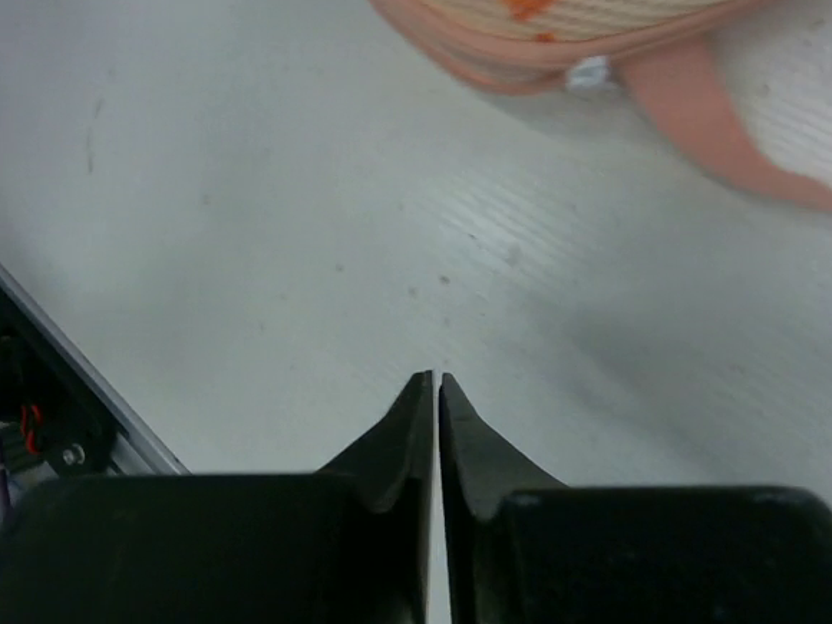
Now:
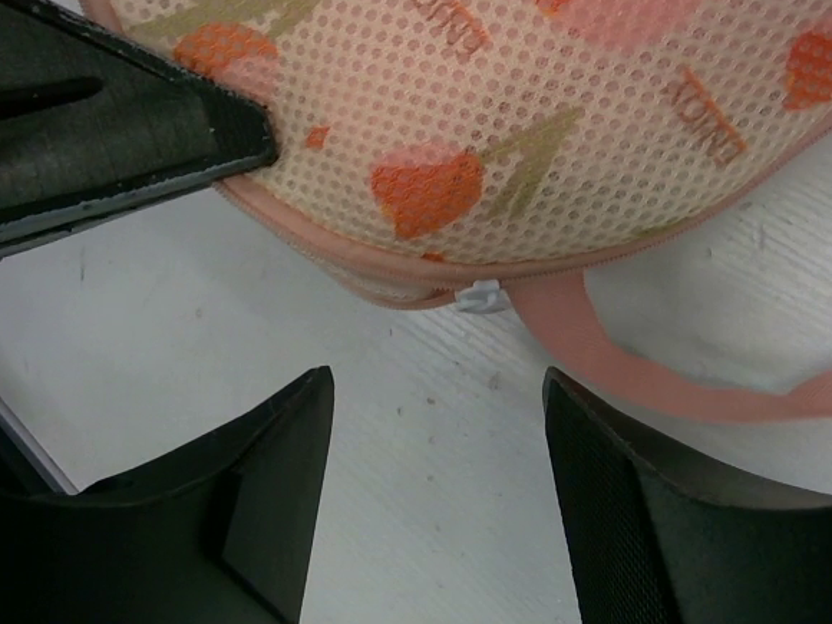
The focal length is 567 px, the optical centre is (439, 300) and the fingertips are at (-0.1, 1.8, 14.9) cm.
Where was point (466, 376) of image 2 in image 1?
[482, 250]
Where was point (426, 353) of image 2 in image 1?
[439, 228]
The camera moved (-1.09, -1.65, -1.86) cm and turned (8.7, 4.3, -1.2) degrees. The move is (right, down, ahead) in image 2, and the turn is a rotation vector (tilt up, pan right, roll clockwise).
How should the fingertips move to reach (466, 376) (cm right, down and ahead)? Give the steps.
Same point in image 1: (482, 250)
Lens distortion: small
Corrected for the turn = (482, 250) rotated by (-8.7, -4.3, 1.2) degrees = (439, 337)
Parallax in y = 337 - 376 = -39 px
Pixels from centre = 337 - 300 = 37 px
Depth = (focal length · move down - pixels from centre · move ahead) / parallax = (567 · (-1.65) - 37 · (-1.86)) / (-39) = (-935.55 - (-68.82)) / (-39) = -866.73 / (-39) = 22.2 cm
Right of the camera = (x - centre x) · depth / focal length = (466 - 439) · 22.2 / 567 = 1.1 cm
Down from the camera = (y - centre y) · depth / focal length = (376 - 300) · 22.2 / 567 = 3.0 cm
From the fingertips = (right, down, depth) - fingertips = (1.1, 3.0, 22.2) - (-0.1, 1.8, 14.9) = (1.2, 1.2, 7.3) cm
Between the fingers? no
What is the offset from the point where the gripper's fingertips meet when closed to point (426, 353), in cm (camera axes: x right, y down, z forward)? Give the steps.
Same point in image 1: (439, 228)
Lens distortion: small
Corrected for the turn = (439, 228) rotated by (-8.7, -4.3, 1.2) degrees = (397, 314)
Parallax in y = 314 - 353 = -39 px
Pixels from centre = 314 - 300 = 14 px
Depth = (focal length · move down - pixels from centre · move ahead) / parallax = (567 · (-1.65) - 14 · (-1.86)) / (-39) = (-935.55 - (-26.04)) / (-39) = -909.51 / (-39) = 23.3 cm
Right of the camera = (x - centre x) · depth / focal length = (426 - 439) · 23.3 / 567 = -0.5 cm
Down from the camera = (y - centre y) · depth / focal length = (353 - 300) · 23.3 / 567 = 2.2 cm
From the fingertips = (right, down, depth) - fingertips = (-0.5, 2.2, 23.3) - (-0.1, 1.8, 14.9) = (-0.4, 0.4, 8.4) cm
Between the fingers? no
